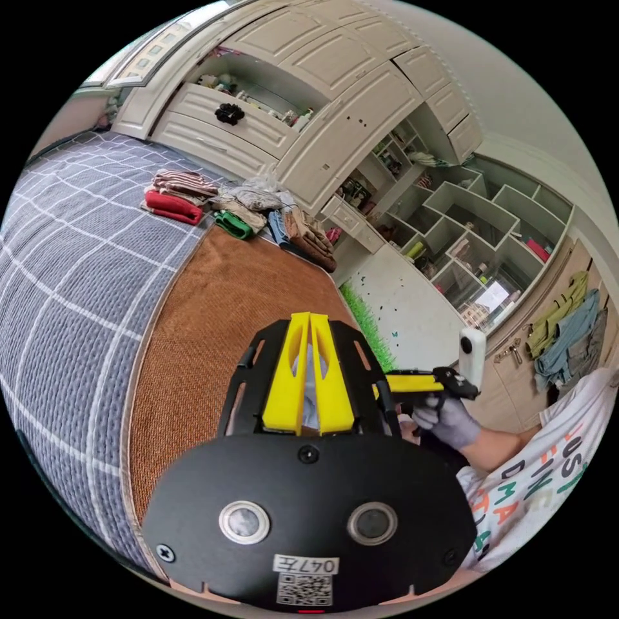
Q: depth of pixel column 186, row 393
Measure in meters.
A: It's roughly 0.298 meters from the lens.
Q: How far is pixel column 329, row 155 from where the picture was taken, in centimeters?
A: I'd say 150.5 centimeters.
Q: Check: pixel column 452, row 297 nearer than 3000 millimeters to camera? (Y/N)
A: Y.
